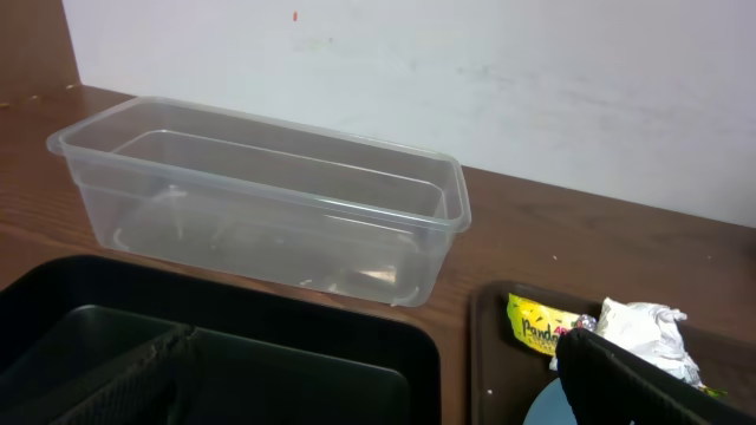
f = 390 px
(1) Before I go further, how long is the tub at [261, 213], in millimeters? Tell me briefly.
Solution: Physically, the tub at [261, 213] is about 287 millimetres in length.
